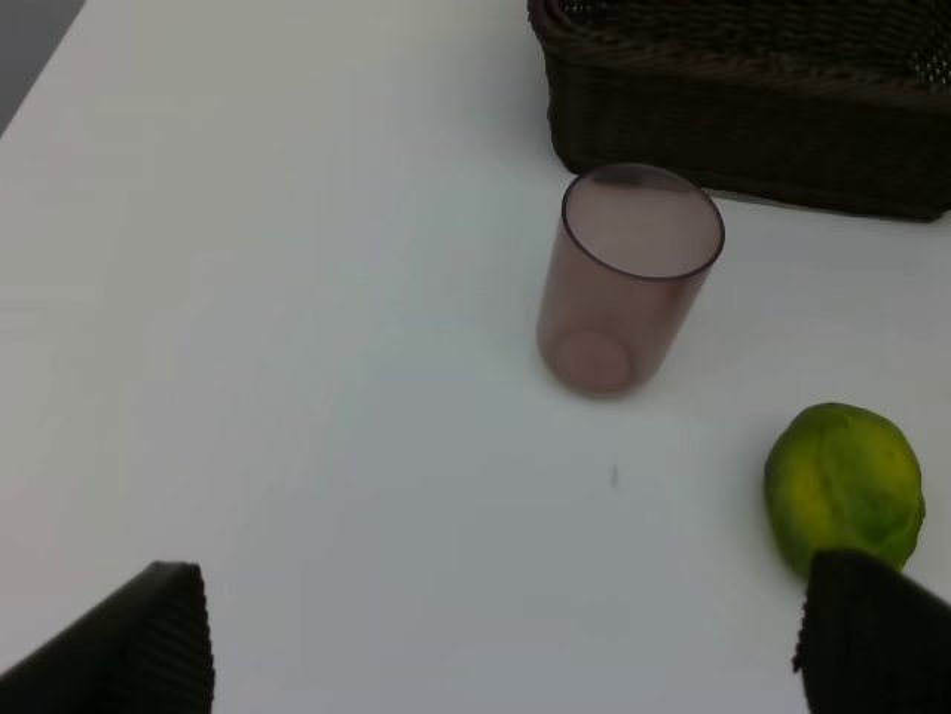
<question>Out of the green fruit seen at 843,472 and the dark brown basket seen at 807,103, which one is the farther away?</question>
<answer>The dark brown basket</answer>
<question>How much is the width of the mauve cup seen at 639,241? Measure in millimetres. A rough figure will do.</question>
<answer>62 mm</answer>
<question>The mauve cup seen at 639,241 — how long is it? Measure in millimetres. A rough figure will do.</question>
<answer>105 mm</answer>
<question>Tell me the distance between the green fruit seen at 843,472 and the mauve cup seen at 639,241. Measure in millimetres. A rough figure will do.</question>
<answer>130 mm</answer>
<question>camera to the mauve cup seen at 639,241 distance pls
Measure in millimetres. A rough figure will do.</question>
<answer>406 mm</answer>
